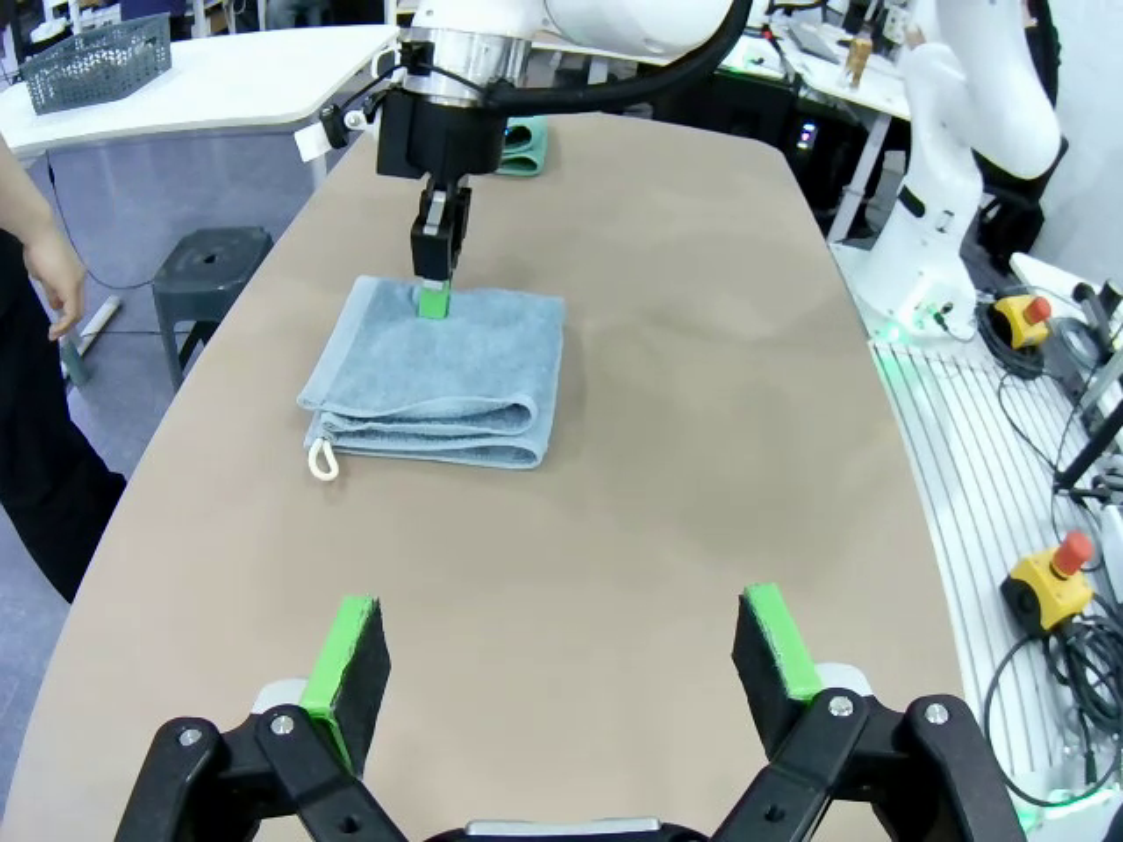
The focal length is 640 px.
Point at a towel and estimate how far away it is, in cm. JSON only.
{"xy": [458, 386], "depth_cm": 46.2}
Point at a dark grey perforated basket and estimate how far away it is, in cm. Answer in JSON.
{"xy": [99, 65], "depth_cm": 85.2}
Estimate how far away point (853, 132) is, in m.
1.765
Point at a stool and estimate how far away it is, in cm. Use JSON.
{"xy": [213, 264], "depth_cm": 132.0}
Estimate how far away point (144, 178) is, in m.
2.406
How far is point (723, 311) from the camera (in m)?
0.579
